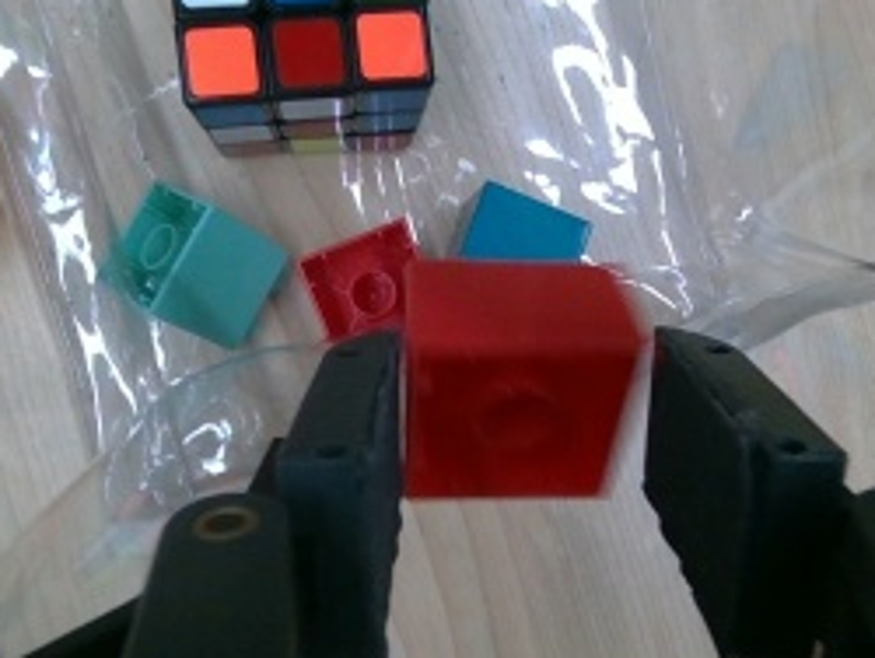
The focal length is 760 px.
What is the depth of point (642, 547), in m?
0.246
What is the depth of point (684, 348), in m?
0.095
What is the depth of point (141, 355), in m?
0.216
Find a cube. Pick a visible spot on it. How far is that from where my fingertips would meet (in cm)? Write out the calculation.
Where the fingertips would meet: pixel (525, 380), depth ≈ 11.2 cm
Cube: pixel (194, 264), depth ≈ 19.2 cm
Ahead = object depth − fingertip depth = 19.2 − 11.2 = 8.0 cm
Right of the fingertips ≈ -7.7 cm
Down from the fingertips ≈ -2.5 cm
Straight-line distance = √(ahead² + right² + down²) = √(8.0² + (-7.7)² + (-2.5)²) = 11.4 cm
